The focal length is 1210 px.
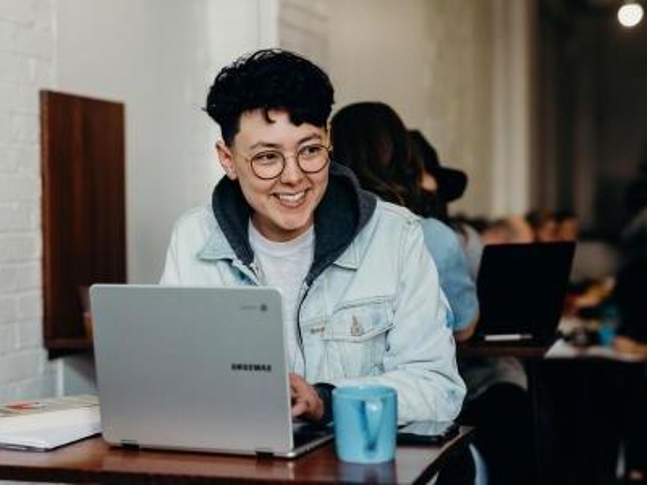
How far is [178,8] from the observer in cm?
390

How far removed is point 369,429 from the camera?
1.59 m

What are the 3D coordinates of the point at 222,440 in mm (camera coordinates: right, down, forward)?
(-138, 270, 1653)

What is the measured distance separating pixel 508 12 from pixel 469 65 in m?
1.40

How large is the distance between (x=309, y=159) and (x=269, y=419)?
549mm

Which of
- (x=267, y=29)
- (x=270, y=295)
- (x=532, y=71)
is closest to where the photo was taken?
(x=270, y=295)

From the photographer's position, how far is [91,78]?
3.42 m

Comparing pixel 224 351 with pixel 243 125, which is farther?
pixel 243 125

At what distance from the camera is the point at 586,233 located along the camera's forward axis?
32.0ft

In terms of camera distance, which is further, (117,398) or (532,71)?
(532,71)

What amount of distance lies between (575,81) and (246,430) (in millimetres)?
11962

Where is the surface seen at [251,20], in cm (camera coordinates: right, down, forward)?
(-23, -71, 388)

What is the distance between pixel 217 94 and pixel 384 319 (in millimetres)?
474

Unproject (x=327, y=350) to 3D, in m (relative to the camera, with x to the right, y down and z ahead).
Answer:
(0.01, 0.19, 2.11)

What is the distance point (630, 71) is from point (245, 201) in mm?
11345

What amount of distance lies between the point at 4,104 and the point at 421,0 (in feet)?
11.6

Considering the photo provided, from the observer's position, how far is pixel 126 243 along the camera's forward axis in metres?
3.65

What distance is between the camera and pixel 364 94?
5071mm

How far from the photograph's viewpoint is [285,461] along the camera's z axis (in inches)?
63.4

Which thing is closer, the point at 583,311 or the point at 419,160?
the point at 419,160

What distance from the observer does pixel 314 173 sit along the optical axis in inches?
79.8

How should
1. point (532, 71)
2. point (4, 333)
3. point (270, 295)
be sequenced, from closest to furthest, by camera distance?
point (270, 295) < point (4, 333) < point (532, 71)

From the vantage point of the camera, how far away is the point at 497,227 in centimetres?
585
